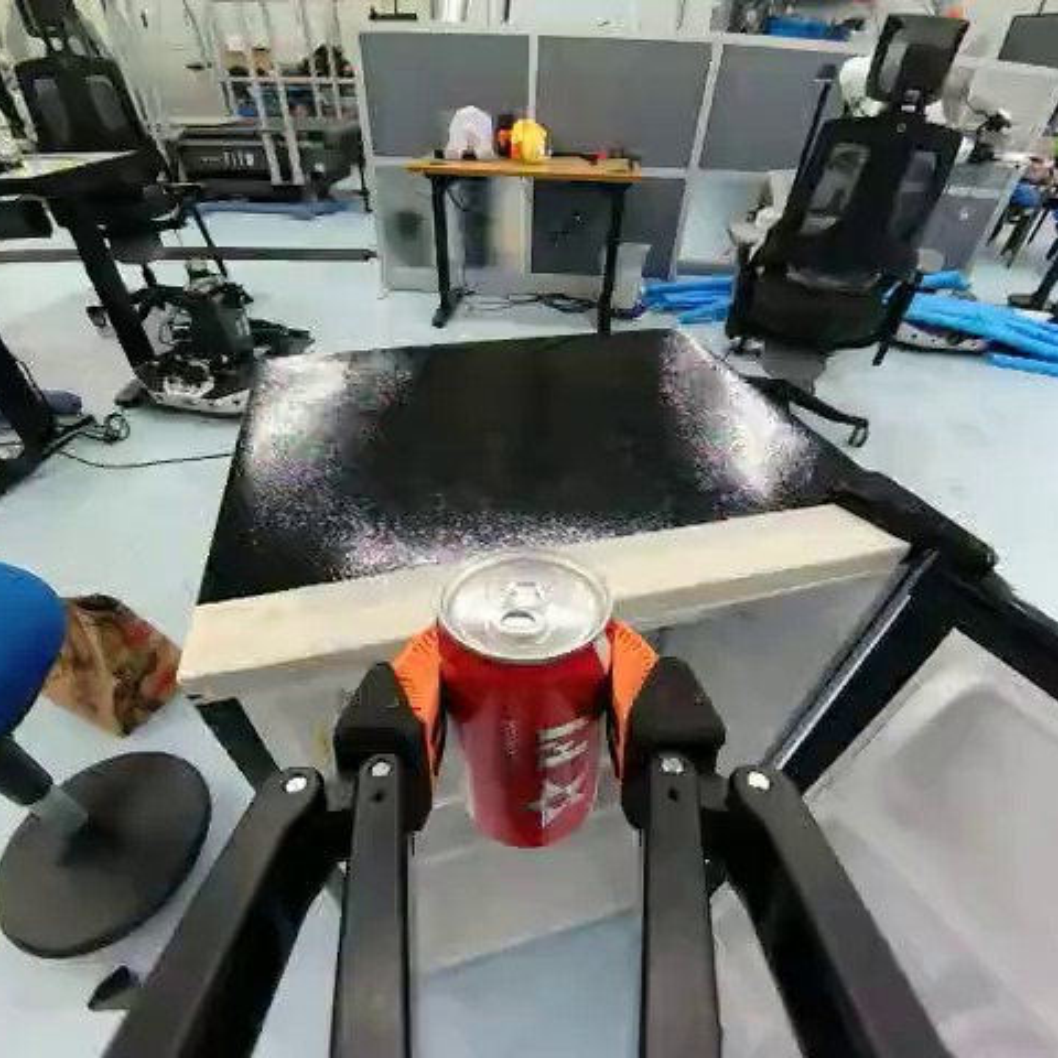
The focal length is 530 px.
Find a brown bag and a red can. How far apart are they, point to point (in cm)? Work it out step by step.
Brown bag: pixel (115, 666), depth ≈ 97.2 cm
Red can: pixel (523, 622), depth ≈ 16.4 cm
Gap across the image ≈ 78.2 cm
Depth gap = 97.2 - 16.4 = 80.8 cm
Total distance = √(gap across the image² + depth gap²) = √(78.2² + 80.8²) = 112.4 cm
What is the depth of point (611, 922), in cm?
84.1
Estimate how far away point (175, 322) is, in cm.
221.4
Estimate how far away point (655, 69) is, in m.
2.408
